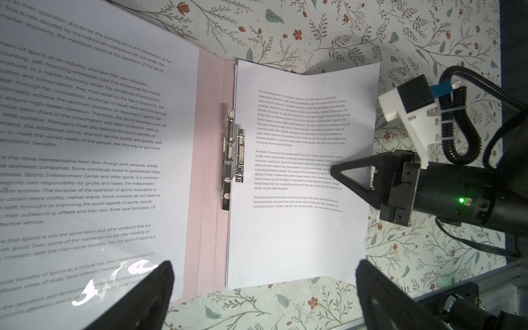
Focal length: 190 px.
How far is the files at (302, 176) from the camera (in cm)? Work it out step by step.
Real size ≈ 30.8 cm
Opposite edges: (297, 279), (307, 76)
Size in the image = √((307 - 297)² + (279 - 76)²) = 203 px
Depth = focal length × real size / size in the image = 190 × 30.8 / 203 = 28.8 cm
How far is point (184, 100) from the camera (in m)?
0.239
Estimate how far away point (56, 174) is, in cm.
16.7
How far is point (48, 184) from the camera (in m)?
0.164
